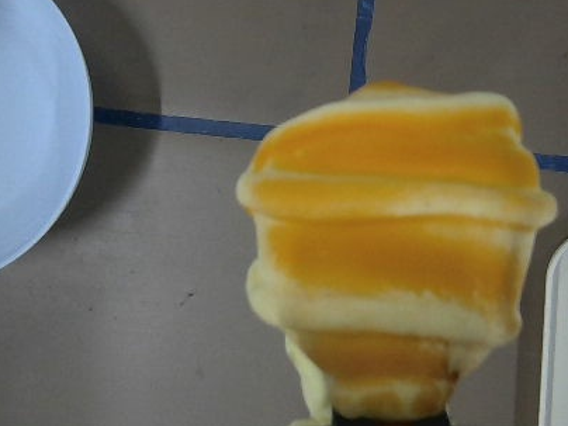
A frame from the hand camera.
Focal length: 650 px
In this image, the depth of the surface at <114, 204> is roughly 42.7 cm.
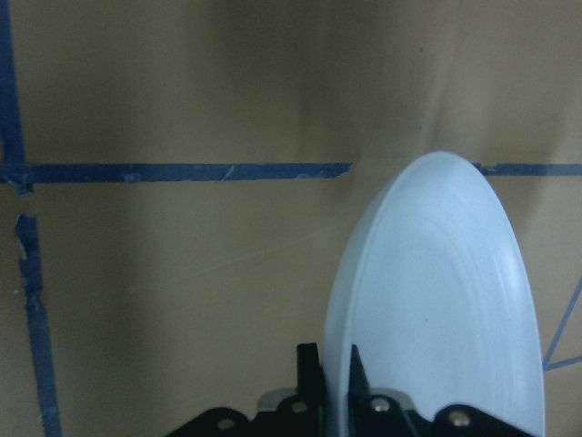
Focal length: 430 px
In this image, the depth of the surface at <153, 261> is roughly 25.5 cm.
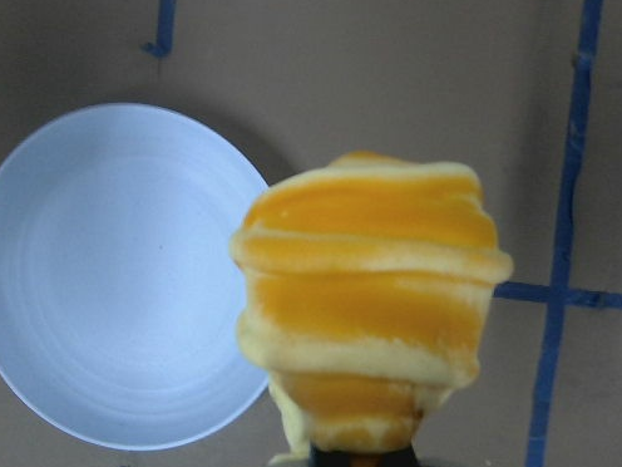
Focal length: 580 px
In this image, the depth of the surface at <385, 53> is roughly 32.9 cm.
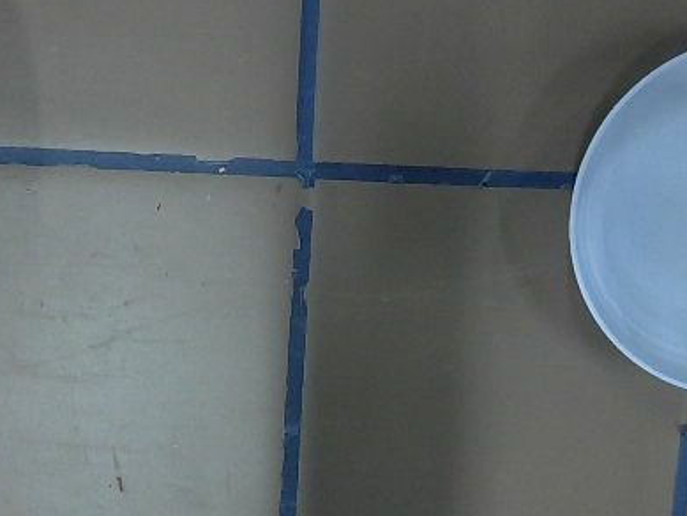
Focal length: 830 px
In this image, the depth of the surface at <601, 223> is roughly 48.9 cm.
